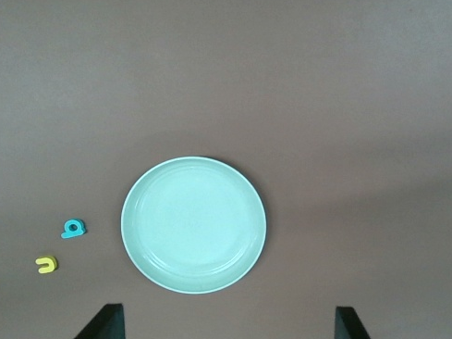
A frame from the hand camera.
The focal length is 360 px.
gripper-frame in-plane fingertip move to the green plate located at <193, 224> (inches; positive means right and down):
(-3.0, 1.5)
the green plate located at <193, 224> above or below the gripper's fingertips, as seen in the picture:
above
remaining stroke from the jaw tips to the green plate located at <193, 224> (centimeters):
34.9
